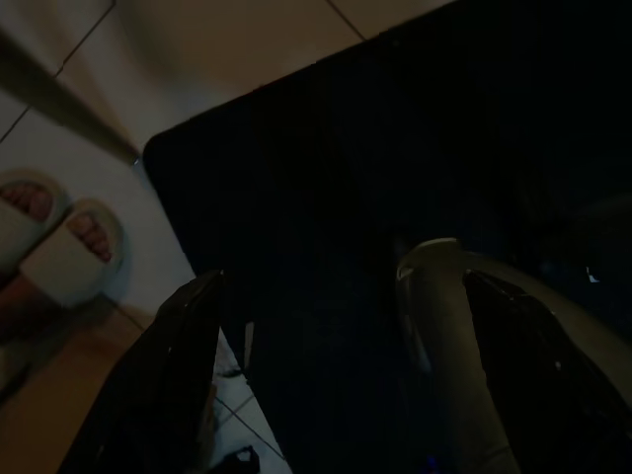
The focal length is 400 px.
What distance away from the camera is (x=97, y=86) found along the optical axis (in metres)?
0.643

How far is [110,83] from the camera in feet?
2.119

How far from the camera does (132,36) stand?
63.3 centimetres

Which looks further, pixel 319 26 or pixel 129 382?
pixel 319 26

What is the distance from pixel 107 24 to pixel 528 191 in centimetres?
72.0

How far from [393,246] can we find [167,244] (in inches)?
14.50

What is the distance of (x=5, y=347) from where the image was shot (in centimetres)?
53.0

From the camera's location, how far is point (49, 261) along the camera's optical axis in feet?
1.995

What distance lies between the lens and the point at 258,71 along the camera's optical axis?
64.4cm

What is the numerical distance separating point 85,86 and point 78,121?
12.29 inches

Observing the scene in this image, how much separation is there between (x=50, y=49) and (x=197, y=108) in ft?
0.814

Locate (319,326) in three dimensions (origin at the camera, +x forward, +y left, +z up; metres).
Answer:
(0.669, 0.000, -0.150)

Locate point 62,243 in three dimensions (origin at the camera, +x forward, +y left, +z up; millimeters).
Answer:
(618, 396, -12)

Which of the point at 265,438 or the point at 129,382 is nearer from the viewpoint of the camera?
the point at 129,382

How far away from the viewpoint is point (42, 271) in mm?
600

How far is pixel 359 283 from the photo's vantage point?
0.660m

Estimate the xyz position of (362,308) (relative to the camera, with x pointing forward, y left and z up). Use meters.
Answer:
(0.662, -0.071, -0.119)

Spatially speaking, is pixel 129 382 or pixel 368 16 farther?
pixel 368 16

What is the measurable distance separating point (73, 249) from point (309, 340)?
1.307ft

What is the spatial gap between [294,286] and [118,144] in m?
0.332

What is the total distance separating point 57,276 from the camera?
0.608m
